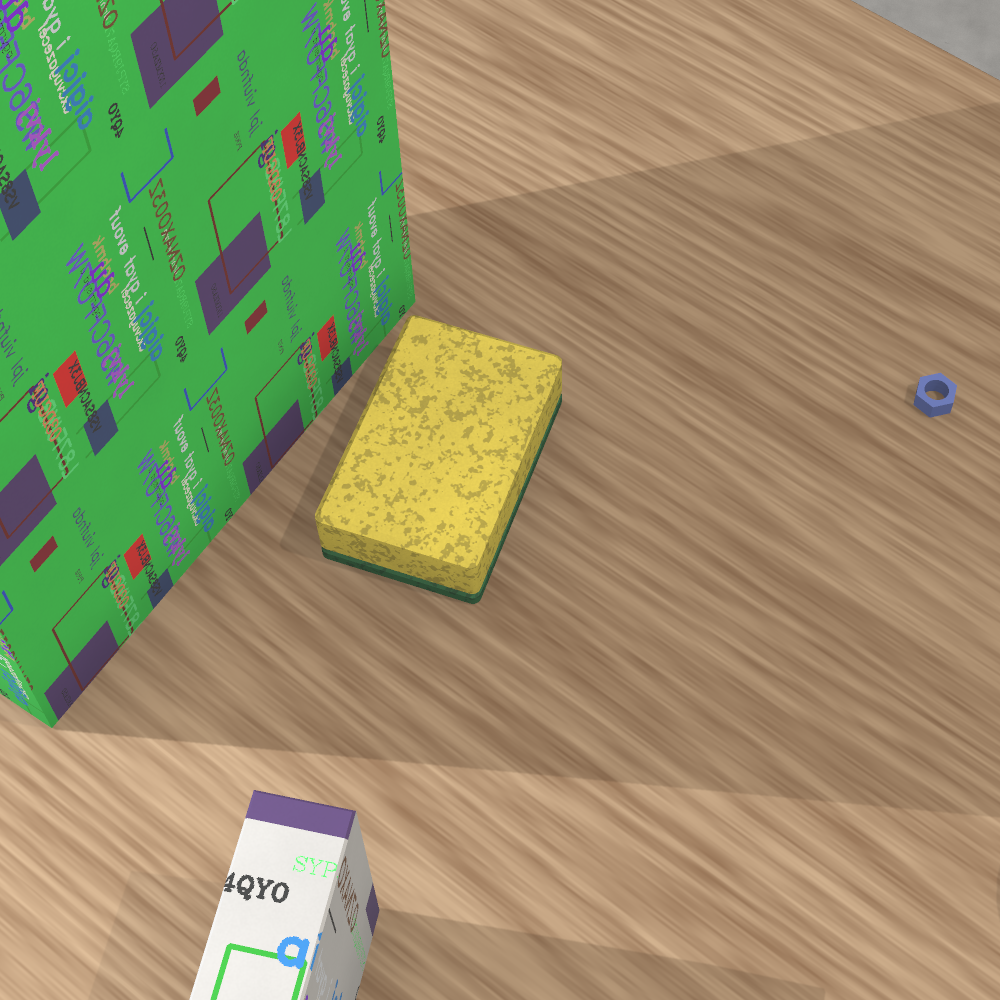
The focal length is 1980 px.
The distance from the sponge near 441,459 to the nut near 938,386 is 17.7 cm.
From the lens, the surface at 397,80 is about 76.4 cm away.
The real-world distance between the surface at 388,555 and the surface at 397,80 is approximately 22.0 cm.
